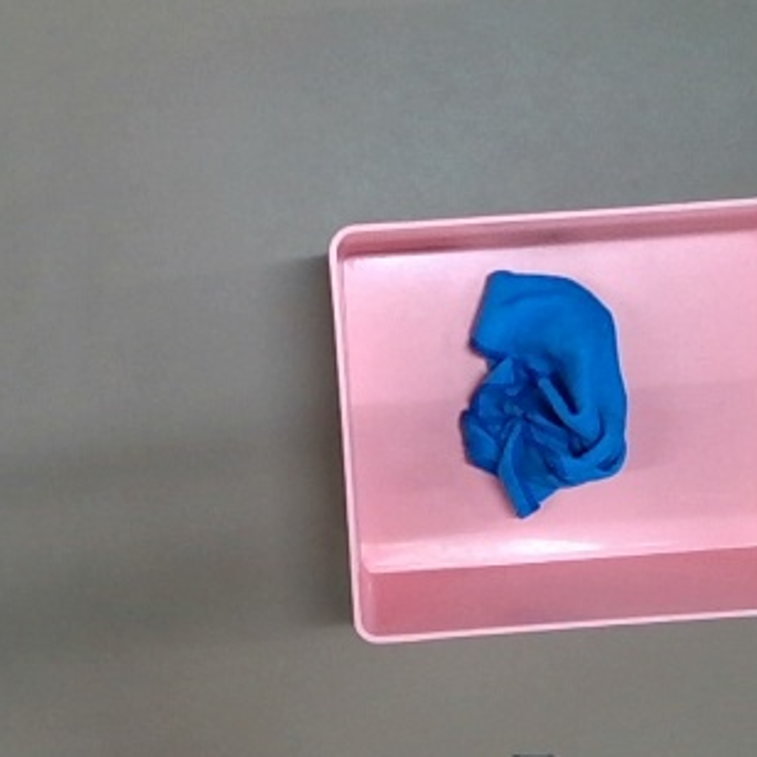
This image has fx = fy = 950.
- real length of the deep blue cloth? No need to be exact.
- 0.14 meters
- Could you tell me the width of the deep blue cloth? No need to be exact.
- 0.09 meters
